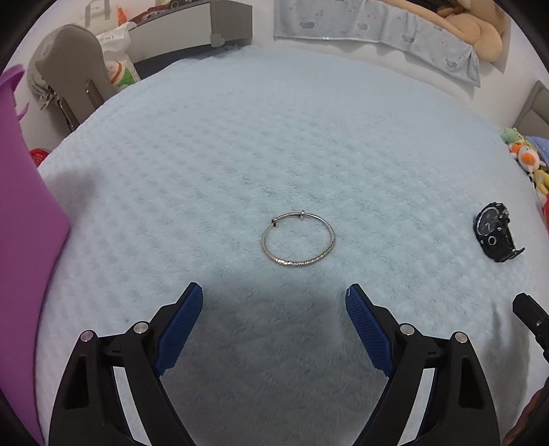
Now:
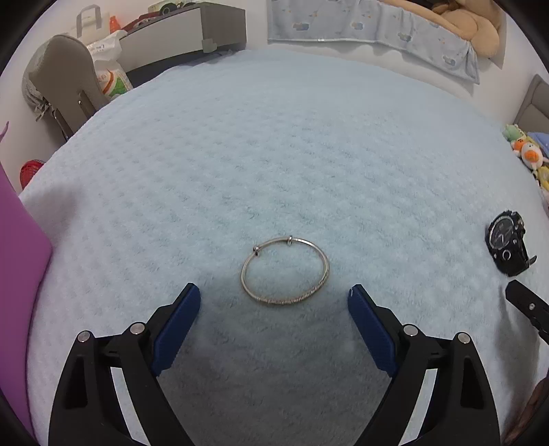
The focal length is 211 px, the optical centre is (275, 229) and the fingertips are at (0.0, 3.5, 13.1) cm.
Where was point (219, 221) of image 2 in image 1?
[241, 198]
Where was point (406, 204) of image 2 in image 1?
[399, 191]
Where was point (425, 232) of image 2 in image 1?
[416, 215]
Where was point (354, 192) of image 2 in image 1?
[355, 180]
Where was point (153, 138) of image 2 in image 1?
[171, 126]
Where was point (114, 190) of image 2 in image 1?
[136, 171]
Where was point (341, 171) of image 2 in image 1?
[345, 162]
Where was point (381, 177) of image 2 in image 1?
[379, 168]
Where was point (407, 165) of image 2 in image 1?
[402, 160]
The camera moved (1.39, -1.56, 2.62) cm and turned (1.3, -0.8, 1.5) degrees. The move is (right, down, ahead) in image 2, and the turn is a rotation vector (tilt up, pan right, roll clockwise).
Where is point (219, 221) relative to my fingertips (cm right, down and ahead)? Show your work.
Match in image 1: (241, 198)
Lens distortion: small
Without the rotation = (241, 198) rotated by (-1.3, 0.8, -1.5) degrees = (243, 204)
Disparity in x = 243 - 219 = 24 px
Pixels from centre = 243 - 275 = -32 px
Depth = (focal length * move right - pixels from centre * move ahead) / disparity = (211 * 1.39 - (-32) * 2.62) / 24 = (293.29 - (-83.84)) / 24 = 377.13 / 24 = 15.7 cm
Right of the camera = (x - centre x) * depth / focal length = (219 - 275) * 15.7 / 211 = -4.2 cm
Down from the camera = (y - centre y) * depth / focal length = (221 - 229) * 15.7 / 211 = -0.6 cm
Offset = (right, down, depth) - fingertips = (-4.2, -0.6, 15.7) - (0.0, 3.5, 13.1) = (-4.2, -4.1, 2.6) cm
Between the fingers? no
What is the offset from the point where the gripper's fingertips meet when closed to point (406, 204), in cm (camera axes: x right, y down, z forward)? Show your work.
Match in image 1: (399, 191)
Lens distortion: too large to triangulate
Depth by eye ~ 16.0 cm
Right of the camera ~ 11.7 cm
Down from the camera ~ -2.1 cm
Offset = (right, down, depth) - fingertips = (11.7, -2.1, 16.0) - (0.0, 3.5, 13.1) = (11.7, -5.6, 2.9) cm
Between the fingers? no
